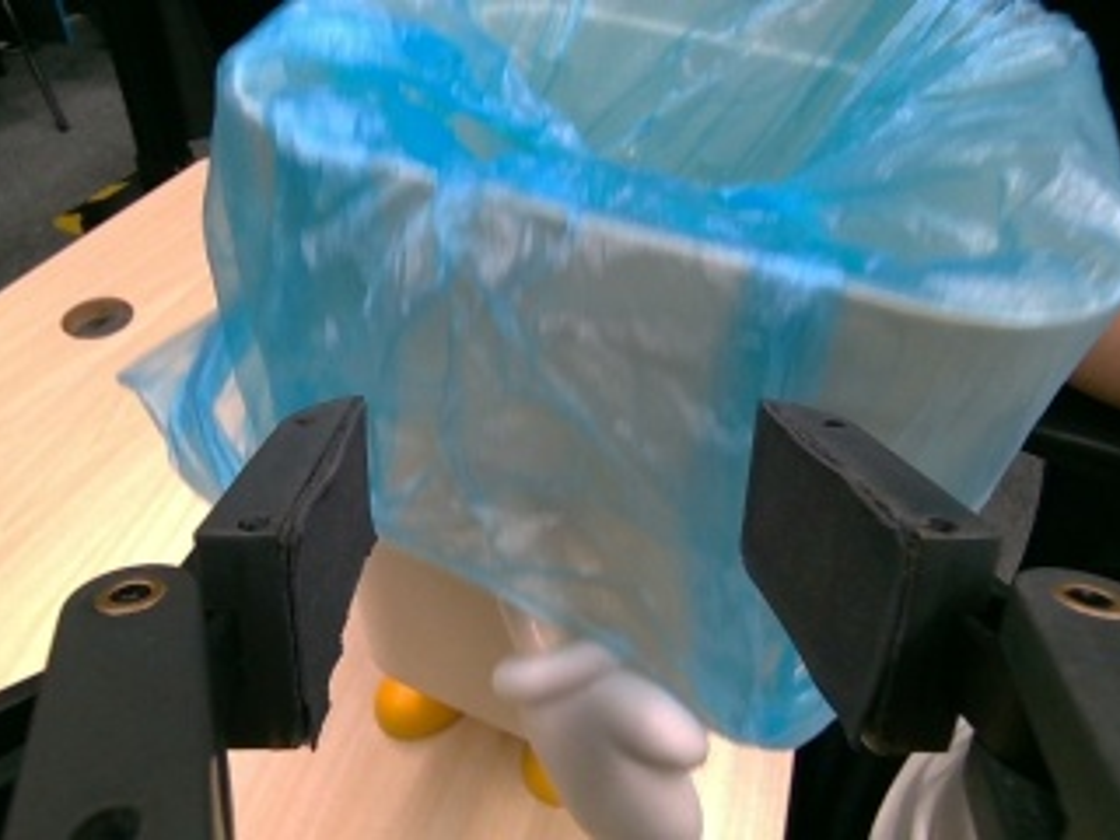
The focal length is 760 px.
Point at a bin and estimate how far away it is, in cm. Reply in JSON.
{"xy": [666, 316], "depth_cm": 11.6}
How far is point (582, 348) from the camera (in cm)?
12.1
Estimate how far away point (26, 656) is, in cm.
37.1
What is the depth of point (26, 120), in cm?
205.3
